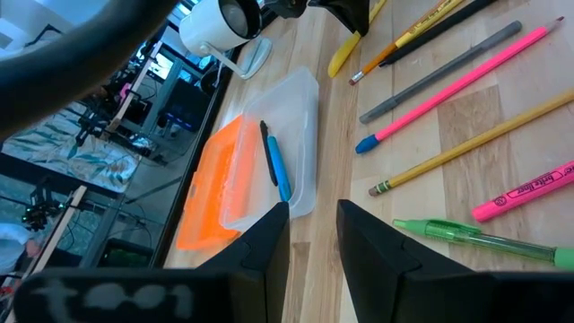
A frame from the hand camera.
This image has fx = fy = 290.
Question: A list sorted from nearest to farthest from the camera puts the yellow pencil at (549,106) before the black pen at (262,125). Is that order correct or wrong?
Answer: Correct

Question: If a gripper meant to grasp the rightmost of the blue pen at (280,169) or the yellow pencil at (549,106) in the image slipped onto the other one, which did it end up grasping?
Answer: The blue pen

Question: Reading the camera's view from left to right, is the gripper reached after the green pen at (455,232)?
Answer: No

Question: In a NumPy image array indexed as img[row, col] with row 0 at the top, is the row index of the green pen at (455,232) smaller than that of the yellow pencil at (549,106)?
Answer: No

Question: Suppose something hits the black pen at (262,125) on the side next to the pink highlighter at (559,178). Does the black pen at (262,125) move left or right in the image?
Answer: Left

Question: Would a student be correct in claiming the camera is closer to the pink highlighter at (559,178) than to the blue pen at (280,169)?
Answer: Yes

